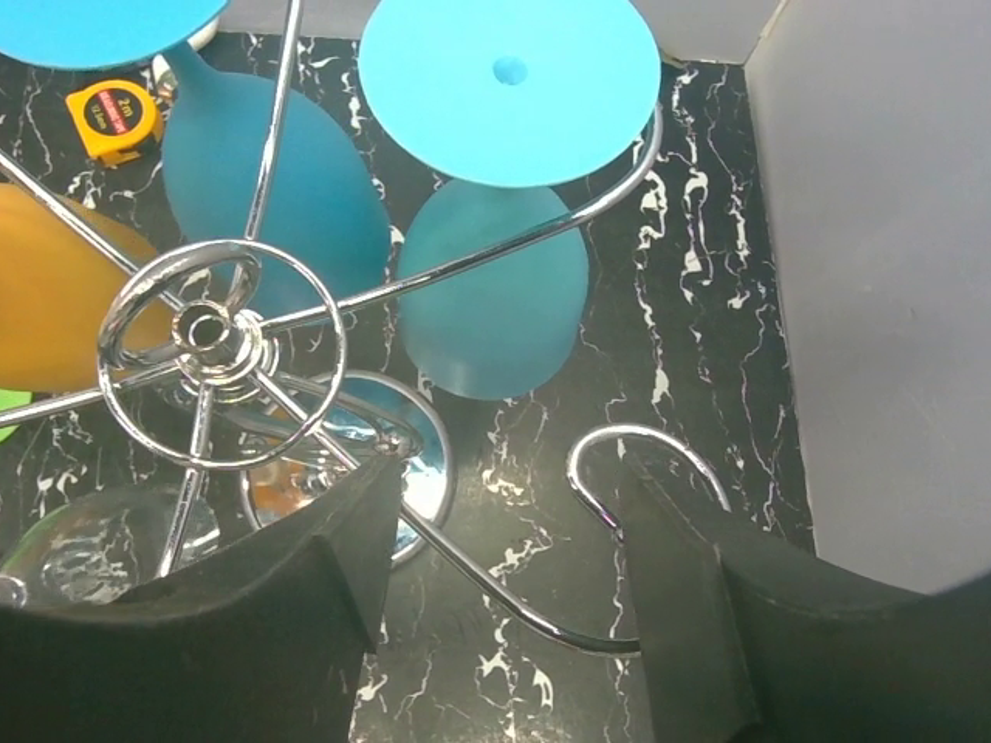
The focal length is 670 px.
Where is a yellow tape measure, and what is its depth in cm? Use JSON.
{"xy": [112, 107], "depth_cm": 48.7}
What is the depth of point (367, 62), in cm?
16.0
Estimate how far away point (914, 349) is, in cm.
39.7
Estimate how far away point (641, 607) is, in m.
0.123
